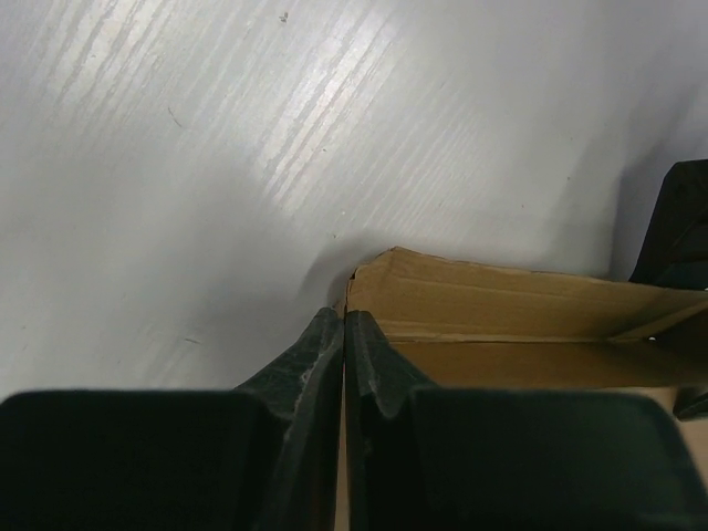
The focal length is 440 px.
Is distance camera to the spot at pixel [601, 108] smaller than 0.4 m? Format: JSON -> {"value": true}
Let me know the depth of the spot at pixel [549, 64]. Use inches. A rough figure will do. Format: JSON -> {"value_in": 7}
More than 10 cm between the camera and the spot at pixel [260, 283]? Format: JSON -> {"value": true}
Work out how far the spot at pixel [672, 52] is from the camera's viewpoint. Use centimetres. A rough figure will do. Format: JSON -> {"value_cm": 18}
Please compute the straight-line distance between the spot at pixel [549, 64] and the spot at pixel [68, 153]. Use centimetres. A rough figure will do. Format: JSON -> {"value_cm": 18}
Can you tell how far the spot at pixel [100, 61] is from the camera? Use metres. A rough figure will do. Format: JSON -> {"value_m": 0.13}
